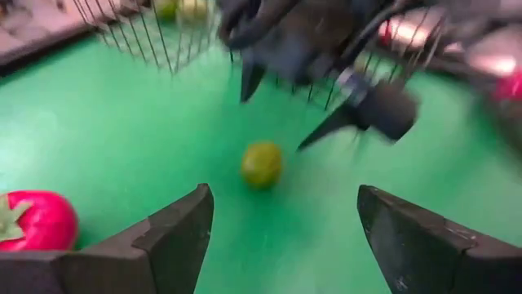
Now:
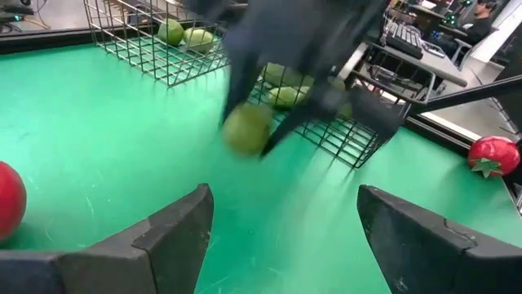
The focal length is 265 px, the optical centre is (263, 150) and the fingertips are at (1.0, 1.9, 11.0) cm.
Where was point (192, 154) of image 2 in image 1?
[204, 143]
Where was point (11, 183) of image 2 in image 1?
[62, 207]
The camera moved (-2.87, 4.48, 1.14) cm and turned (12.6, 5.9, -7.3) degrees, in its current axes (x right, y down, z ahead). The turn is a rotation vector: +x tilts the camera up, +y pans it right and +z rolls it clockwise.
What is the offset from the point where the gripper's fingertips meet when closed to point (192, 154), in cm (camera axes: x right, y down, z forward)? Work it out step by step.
Same point in image 1: (204, 143)
Lens distortion: small
Corrected for the turn = (204, 143) rotated by (-12.6, -5.9, 7.3) degrees = (171, 193)
Parallax in y = 193 − 154 = 39 px
Pixels from centre = 193 − 150 = 43 px
Depth = (focal length × move down − pixels from centre × move ahead) ÷ parallax = (265 × 4.48 − 43 × 1.14) ÷ 39 = (1187.2 − 49.02) ÷ 39 = 1138.18 ÷ 39 = 29.2 cm
Right of the camera = (x − centre x) × depth ÷ focal length = (192 − 263) × 29.2 ÷ 265 = -7.8 cm
Down from the camera = (y − centre y) × depth ÷ focal length = (154 − 150) × 29.2 ÷ 265 = 0.4 cm
From the fingertips = (right, down, depth) − fingertips = (-7.8, 0.4, 29.2) − (1.0, 1.9, 11.0) = (-8.8, -1.5, 18.2) cm
Between the fingers? no
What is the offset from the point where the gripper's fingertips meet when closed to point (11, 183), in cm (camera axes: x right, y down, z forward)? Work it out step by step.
Same point in image 1: (62, 207)
Lens distortion: small
Corrected for the turn = (62, 207) rotated by (-12.6, -5.9, 7.3) degrees = (-12, 247)
Parallax in y = 247 − 183 = 64 px
Pixels from centre = 247 − 150 = 97 px
Depth = (focal length × move down − pixels from centre × move ahead) ÷ parallax = (265 × 4.48 − 97 × 1.14) ÷ 64 = (1187.2 − 110.58) ÷ 64 = 1076.62 ÷ 64 = 16.8 cm
Right of the camera ≈ -16.2 cm
Down from the camera ≈ 2.1 cm
From the fingertips = (right, down, depth) − fingertips = (-16.2, 2.1, 16.8) − (1.0, 1.9, 11.0) = (-17.2, 0.2, 5.8) cm
Between the fingers? no
